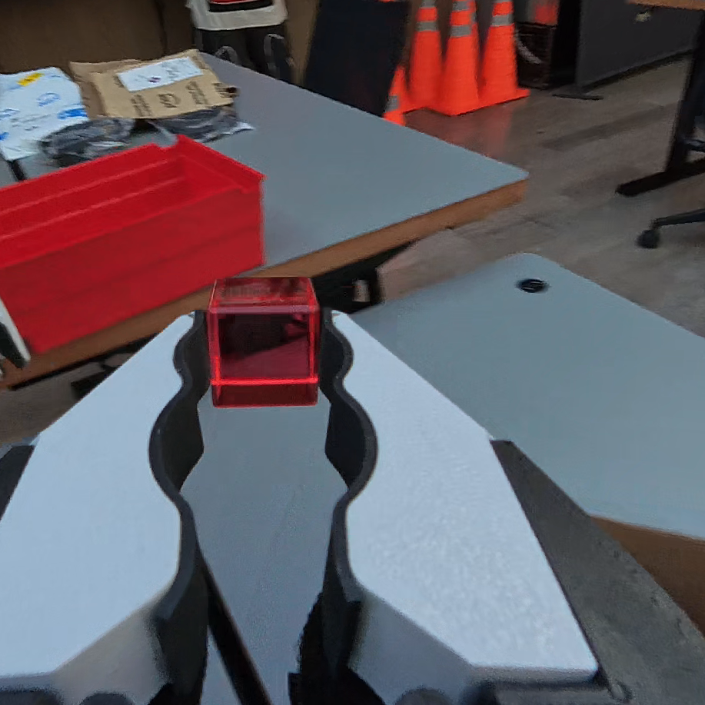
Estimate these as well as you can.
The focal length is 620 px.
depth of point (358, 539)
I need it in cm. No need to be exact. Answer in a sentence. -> Measured from the camera, point (358, 539) is 8 centimeters away.
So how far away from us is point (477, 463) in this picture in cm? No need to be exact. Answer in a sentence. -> The depth of point (477, 463) is 9 centimeters.
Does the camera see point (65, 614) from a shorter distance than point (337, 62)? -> yep
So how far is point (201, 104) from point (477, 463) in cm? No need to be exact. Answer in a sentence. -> The 3D distance between point (201, 104) and point (477, 463) comes to 122 centimeters.
